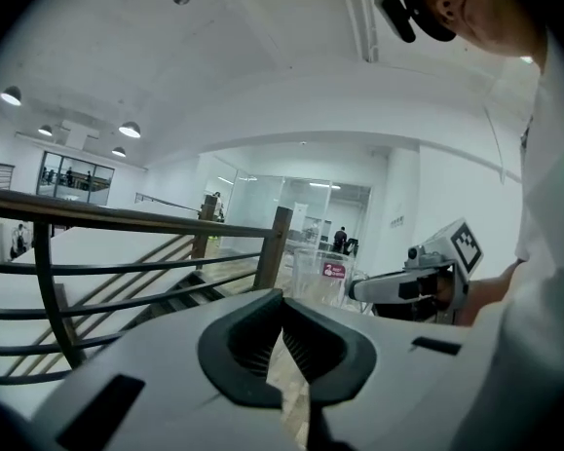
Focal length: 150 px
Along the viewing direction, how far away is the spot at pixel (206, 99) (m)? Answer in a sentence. From the viewpoint of this photo, the spot at pixel (206, 99) is 2.40 m away.
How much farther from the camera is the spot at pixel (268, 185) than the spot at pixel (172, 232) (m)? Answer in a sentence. Subtracting the depth of the spot at pixel (172, 232) from that of the spot at pixel (268, 185) gives 3.42 m.
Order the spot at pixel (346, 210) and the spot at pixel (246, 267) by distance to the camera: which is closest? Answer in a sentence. Between the spot at pixel (346, 210) and the spot at pixel (246, 267), the lens is nearest to the spot at pixel (246, 267).
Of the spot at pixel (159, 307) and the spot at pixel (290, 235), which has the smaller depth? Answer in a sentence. Depth-wise, of the spot at pixel (159, 307) and the spot at pixel (290, 235), the nearer is the spot at pixel (159, 307).
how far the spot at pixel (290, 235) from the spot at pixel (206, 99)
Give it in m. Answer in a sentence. A string stretched from the spot at pixel (290, 235) to the spot at pixel (206, 99) would measure 3.70 m.
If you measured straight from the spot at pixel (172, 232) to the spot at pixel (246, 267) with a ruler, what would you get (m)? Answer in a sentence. The spot at pixel (172, 232) and the spot at pixel (246, 267) are 2.72 m apart.
